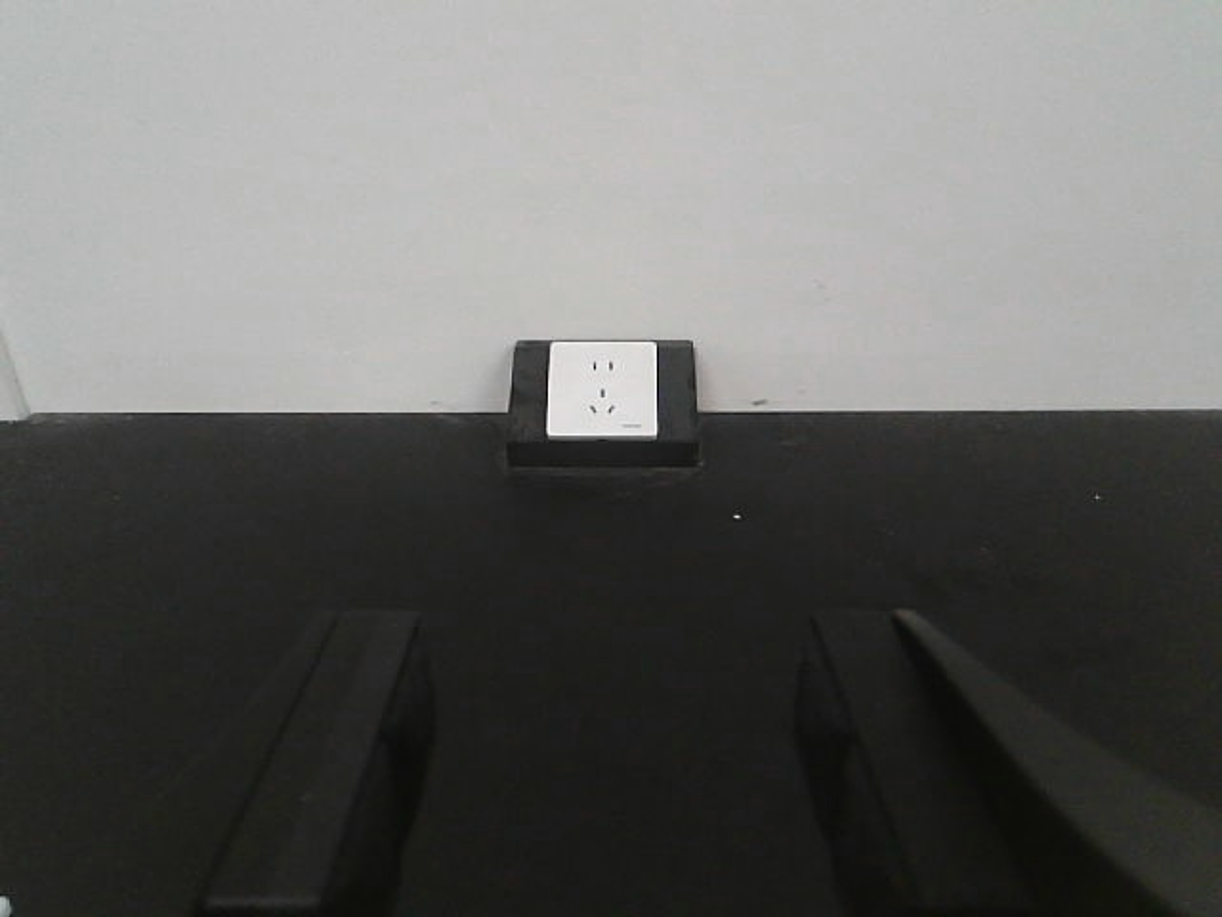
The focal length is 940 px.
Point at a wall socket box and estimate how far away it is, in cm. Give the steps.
Location: (592, 402)
Edge pixels: (510, 404), (695, 404)
Span in pixels = 695 − 510 = 185 px
Real span ≈ 14.4 cm
Depth = focal length × real span ÷ span in pixels = 940 × 14.4 ÷ 185 = 73.2 cm
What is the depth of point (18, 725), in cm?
51.4
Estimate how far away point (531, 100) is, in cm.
68.0
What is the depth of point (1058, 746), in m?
0.086
